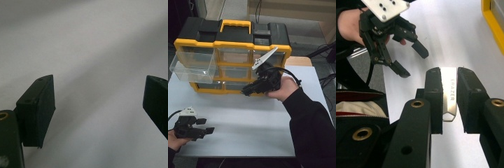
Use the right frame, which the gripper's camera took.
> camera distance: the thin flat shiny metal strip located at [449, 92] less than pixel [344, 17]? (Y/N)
Y
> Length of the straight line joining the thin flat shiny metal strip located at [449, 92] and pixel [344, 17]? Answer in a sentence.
The thin flat shiny metal strip located at [449, 92] and pixel [344, 17] are 29.9 cm apart.
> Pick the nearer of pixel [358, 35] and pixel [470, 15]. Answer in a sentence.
Out of pixel [358, 35] and pixel [470, 15], closest to the camera is pixel [358, 35].
